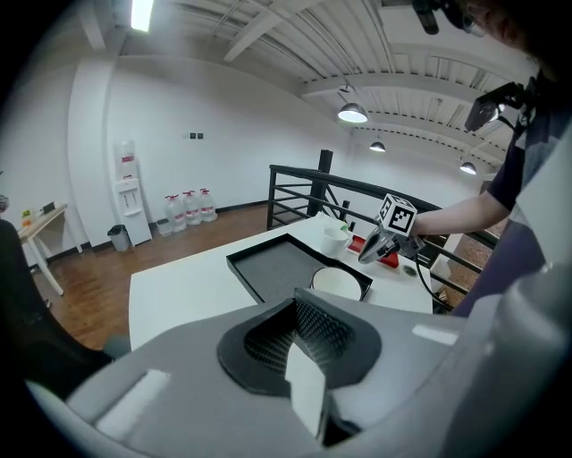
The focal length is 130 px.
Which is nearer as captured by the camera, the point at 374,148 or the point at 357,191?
the point at 357,191

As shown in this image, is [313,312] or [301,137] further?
[301,137]

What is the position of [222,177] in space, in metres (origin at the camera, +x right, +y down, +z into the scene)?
(-1.205, -0.866, 2.194)

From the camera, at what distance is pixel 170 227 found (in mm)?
1612

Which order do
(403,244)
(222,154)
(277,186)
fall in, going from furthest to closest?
(222,154) > (277,186) > (403,244)

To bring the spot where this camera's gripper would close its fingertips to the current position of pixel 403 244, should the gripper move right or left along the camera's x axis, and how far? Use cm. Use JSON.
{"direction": "right", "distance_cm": 28.2}

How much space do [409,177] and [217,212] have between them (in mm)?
4729

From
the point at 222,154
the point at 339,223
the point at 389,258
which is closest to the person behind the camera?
the point at 389,258

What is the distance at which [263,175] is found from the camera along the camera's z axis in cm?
273.0

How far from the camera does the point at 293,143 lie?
284.2cm

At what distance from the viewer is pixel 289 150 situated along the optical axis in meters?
2.853

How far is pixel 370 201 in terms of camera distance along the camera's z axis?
325.8cm

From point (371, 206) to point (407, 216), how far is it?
3629 mm

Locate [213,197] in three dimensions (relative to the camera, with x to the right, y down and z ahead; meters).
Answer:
(-1.377, -0.517, 2.219)

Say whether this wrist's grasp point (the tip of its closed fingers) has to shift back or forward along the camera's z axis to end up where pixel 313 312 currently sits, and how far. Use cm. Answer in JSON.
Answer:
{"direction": "back", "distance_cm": 3.6}

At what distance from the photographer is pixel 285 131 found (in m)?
2.597

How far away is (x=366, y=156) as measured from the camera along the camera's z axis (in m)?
3.510

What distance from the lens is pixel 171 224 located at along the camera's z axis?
1.635m

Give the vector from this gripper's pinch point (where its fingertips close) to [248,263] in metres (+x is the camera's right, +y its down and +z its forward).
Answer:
(-0.121, 0.050, 0.242)

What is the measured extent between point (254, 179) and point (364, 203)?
2.898 meters

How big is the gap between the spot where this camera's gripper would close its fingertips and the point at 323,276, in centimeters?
10.8

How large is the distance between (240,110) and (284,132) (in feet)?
3.407

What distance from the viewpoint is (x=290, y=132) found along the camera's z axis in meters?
2.681

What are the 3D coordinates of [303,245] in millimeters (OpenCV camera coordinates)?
(46, 64, 433)

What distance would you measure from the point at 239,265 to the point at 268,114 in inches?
117.92

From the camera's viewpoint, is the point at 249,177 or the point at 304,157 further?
the point at 304,157

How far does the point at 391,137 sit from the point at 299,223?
4.325 meters
